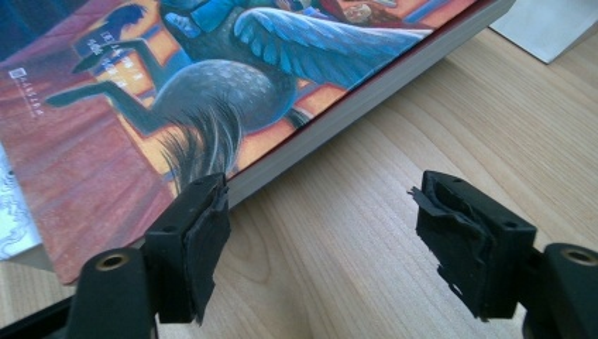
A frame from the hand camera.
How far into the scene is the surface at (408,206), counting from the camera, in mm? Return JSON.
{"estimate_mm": 153}

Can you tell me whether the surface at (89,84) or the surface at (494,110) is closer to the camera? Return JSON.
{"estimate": "surface at (89,84)"}

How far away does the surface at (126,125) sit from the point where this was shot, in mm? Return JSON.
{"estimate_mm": 109}

